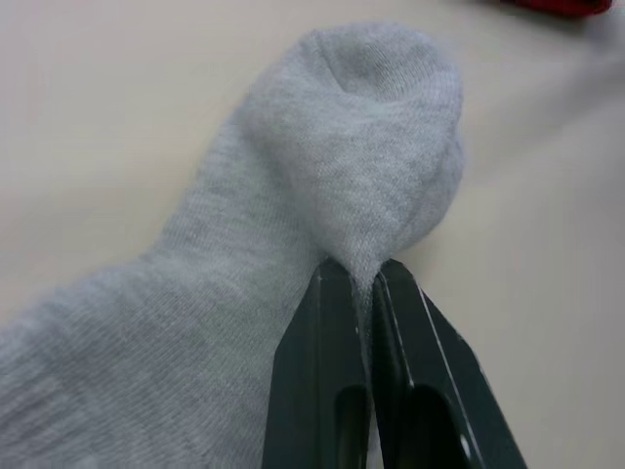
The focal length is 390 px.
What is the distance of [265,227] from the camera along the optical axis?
4.13 inches

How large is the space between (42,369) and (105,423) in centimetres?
1.4

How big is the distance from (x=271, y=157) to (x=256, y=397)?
64mm

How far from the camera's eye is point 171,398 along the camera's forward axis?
73 millimetres

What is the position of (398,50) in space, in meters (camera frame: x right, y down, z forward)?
(0.026, -0.055, 0.115)

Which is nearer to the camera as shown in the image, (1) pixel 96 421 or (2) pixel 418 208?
(1) pixel 96 421

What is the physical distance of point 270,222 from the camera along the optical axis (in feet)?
0.346

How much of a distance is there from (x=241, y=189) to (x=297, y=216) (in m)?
0.020

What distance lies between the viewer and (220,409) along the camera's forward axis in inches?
2.99

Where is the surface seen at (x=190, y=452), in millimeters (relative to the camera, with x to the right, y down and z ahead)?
(-23, 41, 71)

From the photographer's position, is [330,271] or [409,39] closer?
[330,271]

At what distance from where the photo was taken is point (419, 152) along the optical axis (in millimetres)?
95

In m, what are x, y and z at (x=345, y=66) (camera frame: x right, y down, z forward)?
(0.010, -0.052, 0.119)

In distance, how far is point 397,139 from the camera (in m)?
0.096

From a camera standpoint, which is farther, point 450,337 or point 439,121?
point 439,121

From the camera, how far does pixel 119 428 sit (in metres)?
0.068

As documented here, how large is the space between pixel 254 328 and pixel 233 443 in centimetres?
2.4

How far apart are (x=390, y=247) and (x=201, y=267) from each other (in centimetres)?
4.6

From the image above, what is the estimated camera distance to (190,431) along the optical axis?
72 mm

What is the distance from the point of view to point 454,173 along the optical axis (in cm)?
10.6
